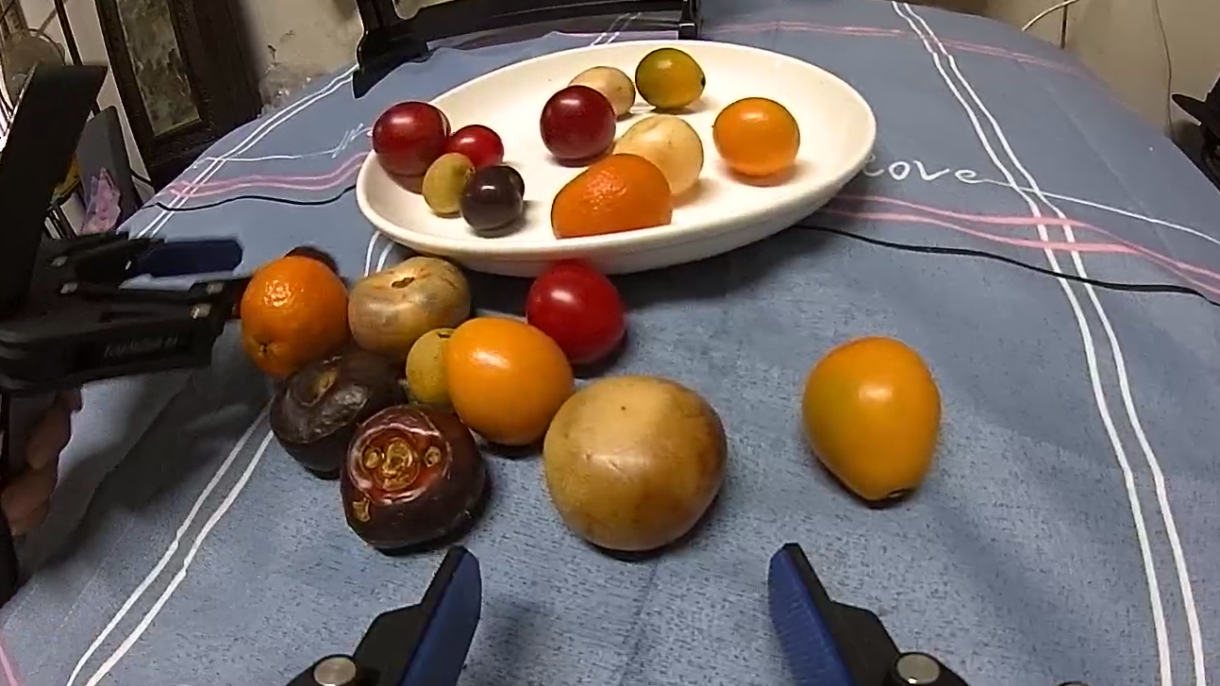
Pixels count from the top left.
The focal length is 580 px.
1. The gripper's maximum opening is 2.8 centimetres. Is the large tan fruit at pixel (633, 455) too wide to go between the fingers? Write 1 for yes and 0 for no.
1
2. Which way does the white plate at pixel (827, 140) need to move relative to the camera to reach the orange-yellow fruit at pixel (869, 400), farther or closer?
closer
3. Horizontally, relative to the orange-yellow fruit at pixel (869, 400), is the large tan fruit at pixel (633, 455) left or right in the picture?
left
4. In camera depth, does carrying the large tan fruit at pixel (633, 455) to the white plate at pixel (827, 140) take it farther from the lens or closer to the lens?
farther
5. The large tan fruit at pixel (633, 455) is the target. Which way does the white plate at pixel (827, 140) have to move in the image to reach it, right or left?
left
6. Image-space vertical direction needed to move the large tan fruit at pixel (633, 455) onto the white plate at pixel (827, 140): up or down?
up
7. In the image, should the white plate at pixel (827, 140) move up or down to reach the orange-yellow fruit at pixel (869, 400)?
down
